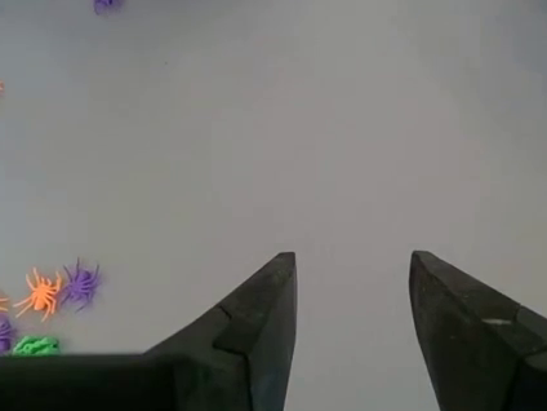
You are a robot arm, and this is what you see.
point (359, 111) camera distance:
264 millimeters
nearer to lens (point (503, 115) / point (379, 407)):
Point (379, 407)
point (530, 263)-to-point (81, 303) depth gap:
55 millimeters
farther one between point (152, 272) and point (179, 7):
Point (179, 7)
